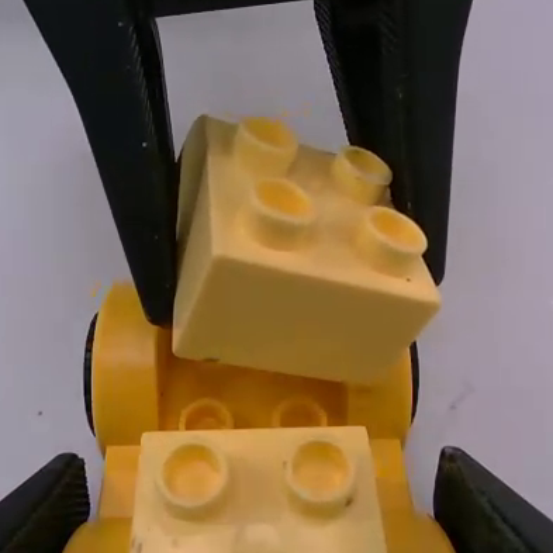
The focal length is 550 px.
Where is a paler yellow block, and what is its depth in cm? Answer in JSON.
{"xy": [304, 280], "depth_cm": 7.0}
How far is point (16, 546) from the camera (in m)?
0.07
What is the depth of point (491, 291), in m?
0.14
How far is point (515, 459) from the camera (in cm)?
11.4
